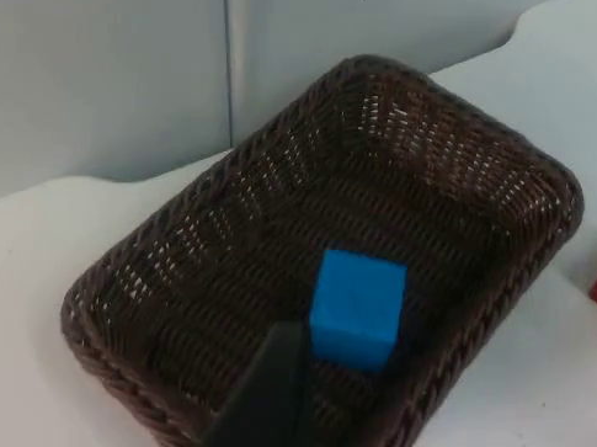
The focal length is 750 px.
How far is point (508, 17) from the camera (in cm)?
68.2
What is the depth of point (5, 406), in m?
0.45
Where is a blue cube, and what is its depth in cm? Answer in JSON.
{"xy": [356, 306], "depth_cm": 42.1}
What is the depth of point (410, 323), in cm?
47.8
